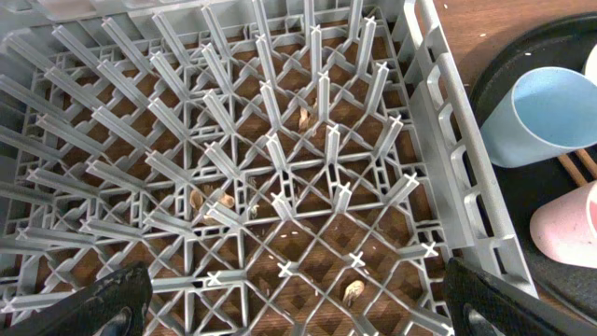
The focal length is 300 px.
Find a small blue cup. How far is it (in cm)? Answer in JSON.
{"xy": [539, 125], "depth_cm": 29.9}
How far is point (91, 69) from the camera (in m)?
0.39
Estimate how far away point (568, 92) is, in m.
0.27
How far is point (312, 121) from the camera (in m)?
0.35
